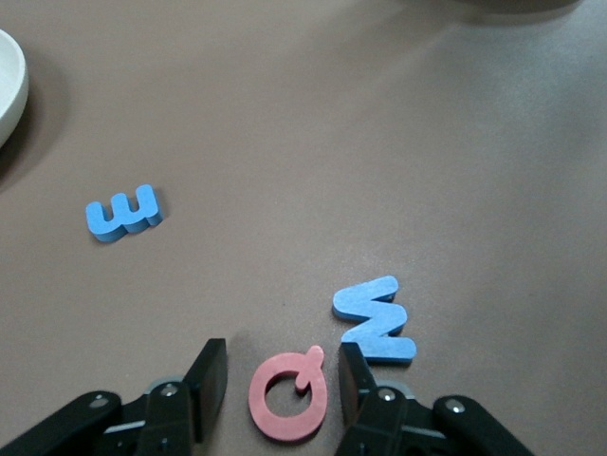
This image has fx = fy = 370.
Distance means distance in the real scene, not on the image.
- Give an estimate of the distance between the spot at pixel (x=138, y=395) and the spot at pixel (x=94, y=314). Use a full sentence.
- The direct distance between the spot at pixel (x=138, y=395) and the spot at pixel (x=94, y=314) works out to 4.6 cm.
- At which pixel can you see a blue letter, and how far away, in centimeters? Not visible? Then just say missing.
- (x=375, y=317), 16.1 cm
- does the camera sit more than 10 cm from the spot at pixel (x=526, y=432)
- Yep.
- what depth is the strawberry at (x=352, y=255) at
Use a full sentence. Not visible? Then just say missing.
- missing
